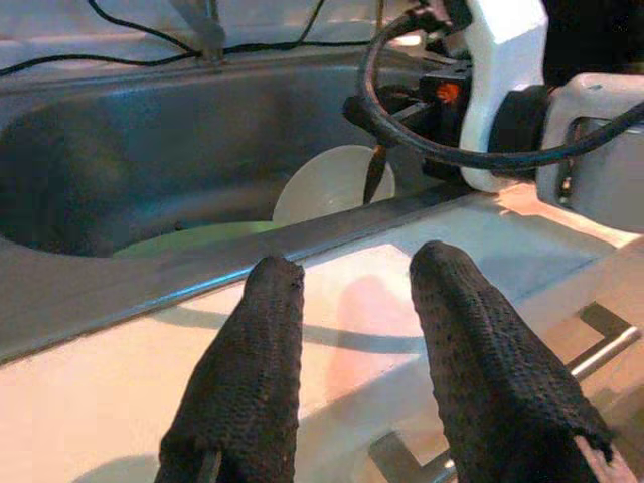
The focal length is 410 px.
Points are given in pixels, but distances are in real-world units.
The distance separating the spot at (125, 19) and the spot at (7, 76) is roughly 5.6 inches.
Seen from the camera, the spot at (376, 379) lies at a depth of 5.3 inches.
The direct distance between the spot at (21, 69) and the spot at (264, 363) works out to 21.5 inches.
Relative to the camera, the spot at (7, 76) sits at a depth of 17.0 inches.
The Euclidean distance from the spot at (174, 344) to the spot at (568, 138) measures 7.3 inches.
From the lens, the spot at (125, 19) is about 18.7 inches away.
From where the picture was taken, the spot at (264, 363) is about 2.6 inches away.
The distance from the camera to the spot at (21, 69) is 17.6 inches.
